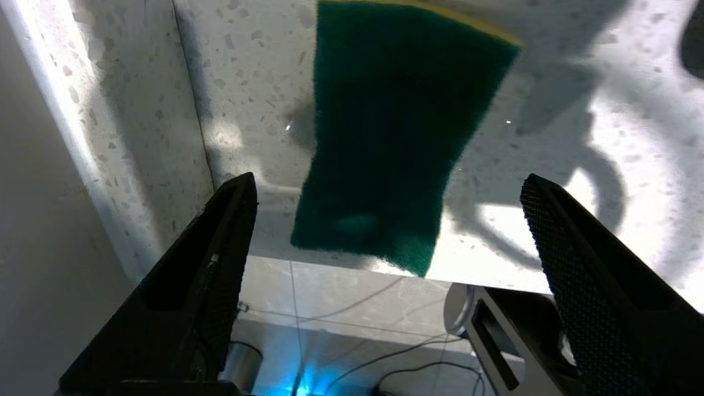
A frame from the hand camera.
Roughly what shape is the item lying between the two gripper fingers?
Roughly rectangular, with curved-in sides
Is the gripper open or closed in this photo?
Open
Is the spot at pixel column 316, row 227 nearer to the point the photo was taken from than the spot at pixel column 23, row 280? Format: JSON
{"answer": false}
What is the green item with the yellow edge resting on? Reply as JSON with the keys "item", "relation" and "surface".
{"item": "green item with a yellow edge", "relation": "on", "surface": "speckled pale countertop"}
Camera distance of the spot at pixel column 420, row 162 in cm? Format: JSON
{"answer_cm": 13.4}
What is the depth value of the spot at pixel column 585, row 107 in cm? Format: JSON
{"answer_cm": 13.9}
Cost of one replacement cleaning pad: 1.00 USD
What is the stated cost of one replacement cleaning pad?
One replacement cleaning pad costs 1.00 USD.
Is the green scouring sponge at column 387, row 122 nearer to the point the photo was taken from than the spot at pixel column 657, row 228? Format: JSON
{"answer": true}
